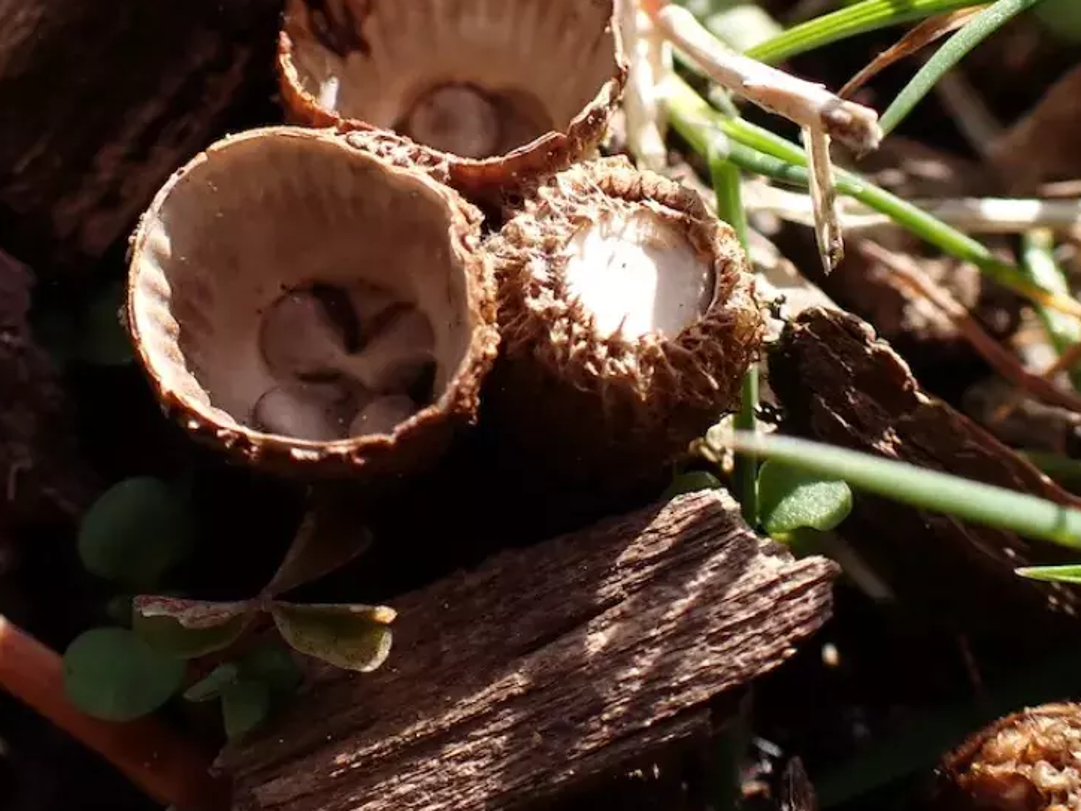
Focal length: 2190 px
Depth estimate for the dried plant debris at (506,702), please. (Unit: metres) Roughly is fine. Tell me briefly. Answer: Depth: 0.04 m.
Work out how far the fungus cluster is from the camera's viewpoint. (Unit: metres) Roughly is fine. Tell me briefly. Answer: Approximately 0.04 m.
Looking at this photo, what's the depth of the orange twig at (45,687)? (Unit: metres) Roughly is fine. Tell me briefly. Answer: The camera is 0.04 m from the orange twig at (45,687).
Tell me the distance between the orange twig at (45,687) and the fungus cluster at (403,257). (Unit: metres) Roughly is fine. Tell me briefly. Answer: About 0.01 m, straight-line.
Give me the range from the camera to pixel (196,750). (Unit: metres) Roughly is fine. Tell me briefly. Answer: Roughly 0.04 m.
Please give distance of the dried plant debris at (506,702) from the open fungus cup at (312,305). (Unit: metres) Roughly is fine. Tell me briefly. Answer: About 0.01 m.
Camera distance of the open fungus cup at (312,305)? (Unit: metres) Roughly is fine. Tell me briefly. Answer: It's 0.05 m away.
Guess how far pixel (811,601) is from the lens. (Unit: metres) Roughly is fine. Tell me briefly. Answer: Maybe 0.04 m.
